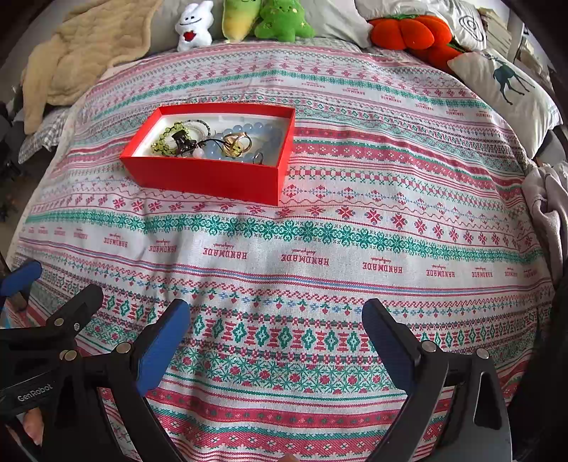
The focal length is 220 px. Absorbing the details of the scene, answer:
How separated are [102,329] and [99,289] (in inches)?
3.08

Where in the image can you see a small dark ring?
[258, 158]

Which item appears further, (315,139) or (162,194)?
(315,139)

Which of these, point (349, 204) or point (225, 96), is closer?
point (349, 204)

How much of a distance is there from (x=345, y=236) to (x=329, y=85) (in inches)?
11.41

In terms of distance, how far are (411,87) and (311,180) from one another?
1.099ft

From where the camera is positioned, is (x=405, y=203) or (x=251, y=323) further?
(x=405, y=203)

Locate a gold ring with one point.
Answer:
(235, 141)

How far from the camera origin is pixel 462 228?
7.73 inches

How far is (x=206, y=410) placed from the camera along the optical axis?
11.8 centimetres

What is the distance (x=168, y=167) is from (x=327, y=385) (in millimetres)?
235

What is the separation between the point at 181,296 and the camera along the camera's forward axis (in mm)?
175

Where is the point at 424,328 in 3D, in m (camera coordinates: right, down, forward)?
(0.134, 0.080, 0.155)

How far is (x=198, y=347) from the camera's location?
15.4 cm

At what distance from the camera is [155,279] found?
183 millimetres

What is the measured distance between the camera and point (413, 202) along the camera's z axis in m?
0.208

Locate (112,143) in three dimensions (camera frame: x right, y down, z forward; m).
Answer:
(-0.282, -0.165, 0.264)

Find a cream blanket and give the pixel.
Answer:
[82, 46]

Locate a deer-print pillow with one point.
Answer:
[503,85]

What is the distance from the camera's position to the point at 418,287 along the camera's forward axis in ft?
0.565

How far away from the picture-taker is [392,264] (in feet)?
0.592
